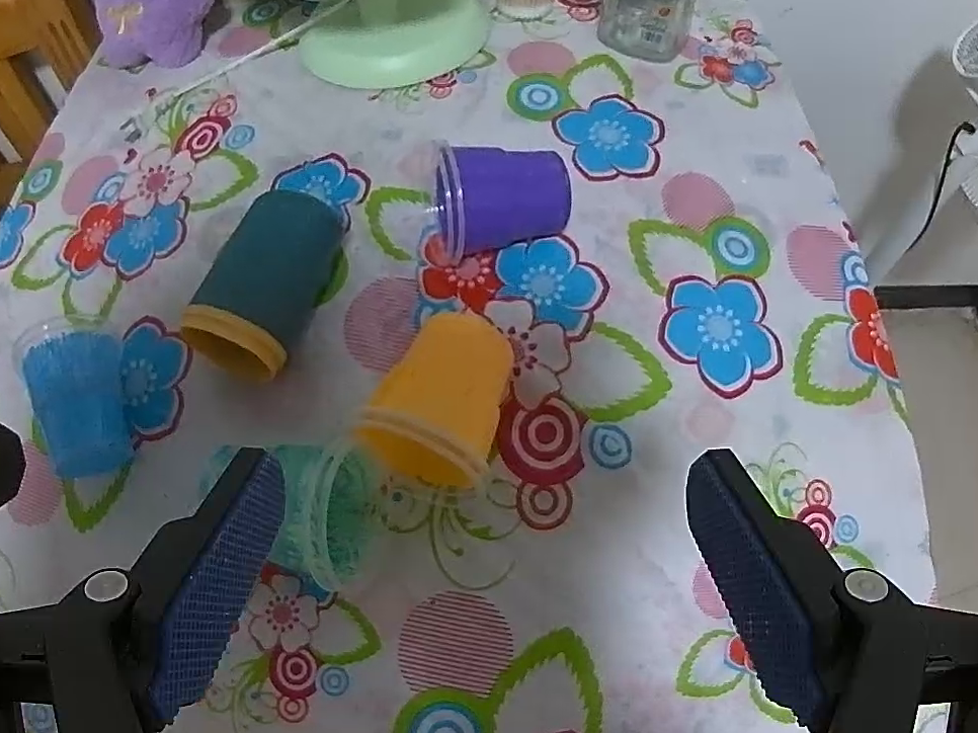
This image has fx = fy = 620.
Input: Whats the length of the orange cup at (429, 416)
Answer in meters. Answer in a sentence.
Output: The overall length of the orange cup at (429, 416) works out to 0.09 meters.
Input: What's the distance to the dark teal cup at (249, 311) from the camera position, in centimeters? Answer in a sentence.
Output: The z-distance from the camera to the dark teal cup at (249, 311) is 33 centimeters.
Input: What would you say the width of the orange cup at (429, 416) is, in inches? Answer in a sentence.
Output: The orange cup at (429, 416) measures 2 inches across.
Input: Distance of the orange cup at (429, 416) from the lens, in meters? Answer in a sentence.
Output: In this image, the depth of the orange cup at (429, 416) is roughly 0.28 meters.
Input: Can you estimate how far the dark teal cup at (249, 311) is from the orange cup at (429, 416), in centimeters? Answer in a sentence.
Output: The Euclidean distance from the orange cup at (429, 416) to the dark teal cup at (249, 311) measures 12 centimeters.
